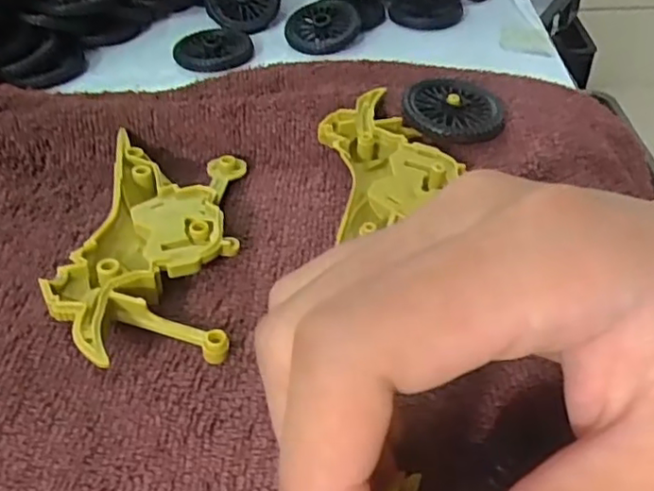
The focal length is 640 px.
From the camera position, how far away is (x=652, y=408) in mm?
104

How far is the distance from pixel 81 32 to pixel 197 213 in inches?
6.55

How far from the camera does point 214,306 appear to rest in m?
0.19

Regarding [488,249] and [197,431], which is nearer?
[488,249]

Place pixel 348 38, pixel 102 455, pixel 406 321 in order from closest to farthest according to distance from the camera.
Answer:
1. pixel 406 321
2. pixel 102 455
3. pixel 348 38

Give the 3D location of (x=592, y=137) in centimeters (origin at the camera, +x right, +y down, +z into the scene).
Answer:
(10.1, -4.1, 24.2)

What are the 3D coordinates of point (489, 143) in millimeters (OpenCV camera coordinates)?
(60, -38, 235)

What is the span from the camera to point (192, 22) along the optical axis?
0.35m

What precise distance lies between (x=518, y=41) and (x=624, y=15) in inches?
78.64

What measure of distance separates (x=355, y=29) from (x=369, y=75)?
1.98 inches

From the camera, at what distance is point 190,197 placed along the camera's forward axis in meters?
0.21

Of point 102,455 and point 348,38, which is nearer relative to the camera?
point 102,455

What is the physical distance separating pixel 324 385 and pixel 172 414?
0.264ft

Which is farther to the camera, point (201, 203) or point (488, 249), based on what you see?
point (201, 203)

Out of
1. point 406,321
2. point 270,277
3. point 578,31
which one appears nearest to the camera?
point 406,321

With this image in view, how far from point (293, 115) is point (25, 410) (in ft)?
0.45

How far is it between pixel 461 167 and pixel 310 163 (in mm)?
57

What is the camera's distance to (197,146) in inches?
9.62

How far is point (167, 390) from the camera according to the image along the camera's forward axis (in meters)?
0.17

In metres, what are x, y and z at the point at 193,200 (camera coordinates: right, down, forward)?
(-0.045, -0.015, 0.213)

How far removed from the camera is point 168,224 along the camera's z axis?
205 millimetres

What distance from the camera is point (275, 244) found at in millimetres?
209

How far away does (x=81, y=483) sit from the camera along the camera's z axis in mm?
149
